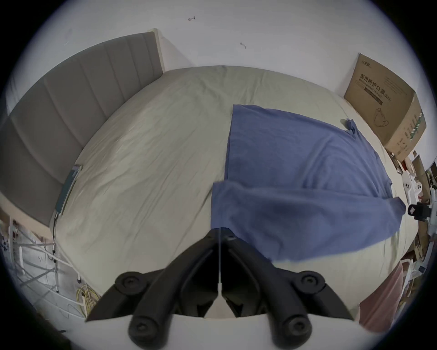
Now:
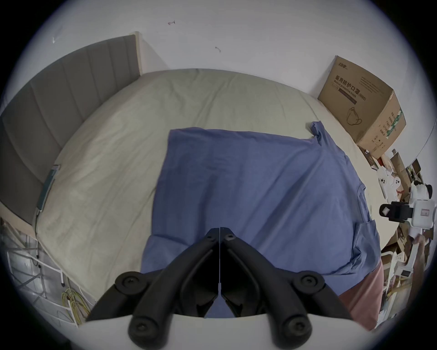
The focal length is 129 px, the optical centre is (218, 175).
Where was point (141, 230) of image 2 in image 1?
hidden
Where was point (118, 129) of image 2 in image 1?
[151, 126]
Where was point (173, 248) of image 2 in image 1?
hidden
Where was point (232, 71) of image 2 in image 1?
[259, 68]
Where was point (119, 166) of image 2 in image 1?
[158, 169]
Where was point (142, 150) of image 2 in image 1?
[184, 151]
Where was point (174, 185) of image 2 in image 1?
[230, 192]
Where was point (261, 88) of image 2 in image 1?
[293, 86]
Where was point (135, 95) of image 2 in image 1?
[163, 92]
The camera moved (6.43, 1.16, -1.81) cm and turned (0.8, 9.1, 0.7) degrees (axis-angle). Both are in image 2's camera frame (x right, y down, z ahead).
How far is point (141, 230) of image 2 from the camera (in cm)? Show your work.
Match in image 1: hidden, so can't triangulate
Estimated depth ≈ 16.5 cm
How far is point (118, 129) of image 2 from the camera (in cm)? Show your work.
Match in image 1: (151, 126)
Lens distortion: too large to triangulate
Estimated depth ≈ 29.1 cm
